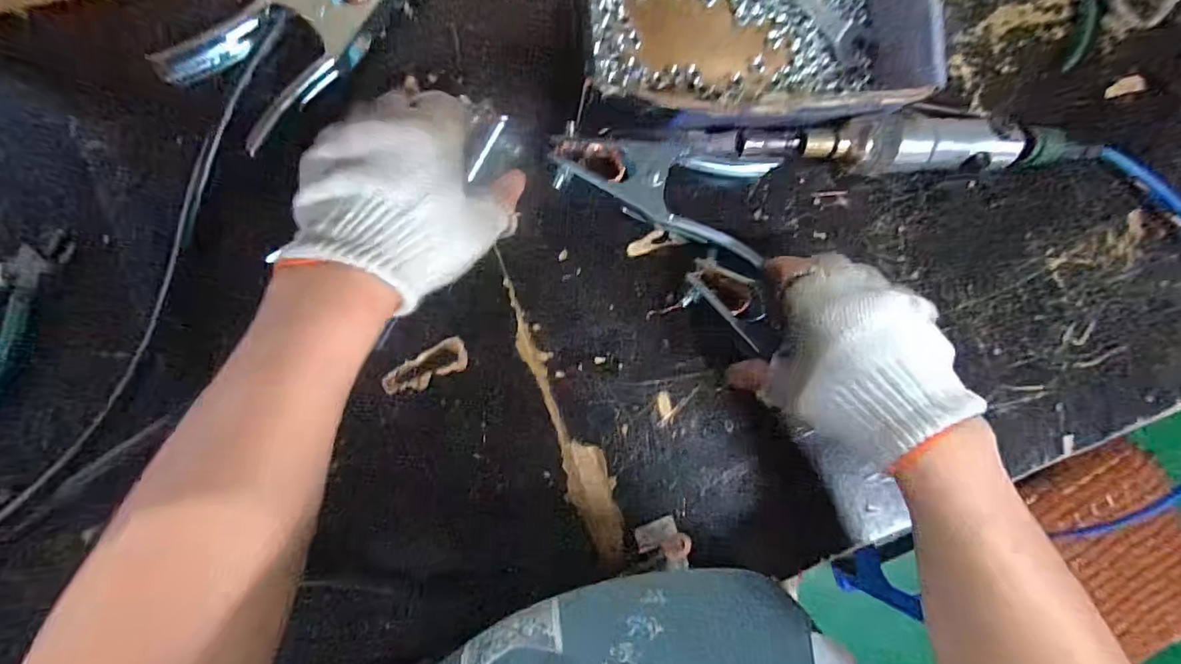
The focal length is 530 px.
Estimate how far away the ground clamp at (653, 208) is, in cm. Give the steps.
Opposite edges: (558, 168), (752, 248)
True size ~ 14.7 cm
Size in the image = sqrt((752 - 558)**2 + (248 - 168)**2) = 210 px
Depth = focal length * true size / size in the image = 530 * 14.7 / 210 = 37.1 cm
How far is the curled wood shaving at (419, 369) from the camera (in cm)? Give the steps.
Opposite edges: (383, 389), (466, 348)
True size ~ 6.3 cm
Size in the image = sqrt((466 - 383)**2 + (389 - 348)**2) = 93 px
Depth = focal length * true size / size in the image = 530 * 6.3 / 93 = 35.9 cm
